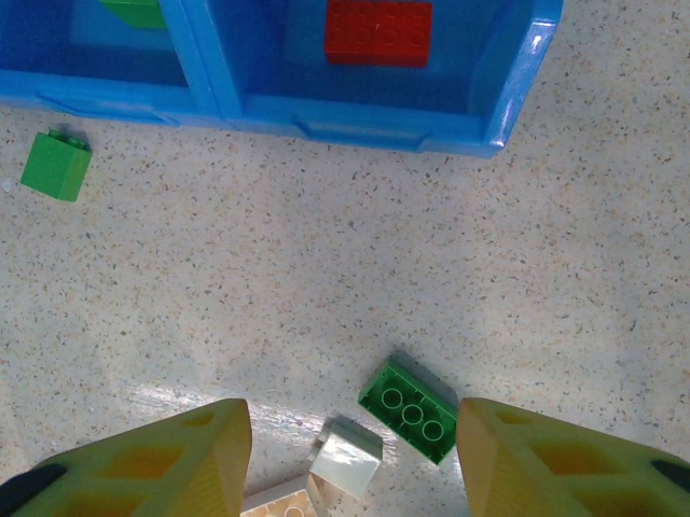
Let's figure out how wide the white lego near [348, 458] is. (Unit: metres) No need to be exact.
0.04

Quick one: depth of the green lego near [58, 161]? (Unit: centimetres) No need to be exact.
28

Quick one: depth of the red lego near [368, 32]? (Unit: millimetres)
252

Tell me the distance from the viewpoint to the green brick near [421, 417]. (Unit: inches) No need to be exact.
10

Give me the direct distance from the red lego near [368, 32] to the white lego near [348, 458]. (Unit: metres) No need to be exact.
0.27

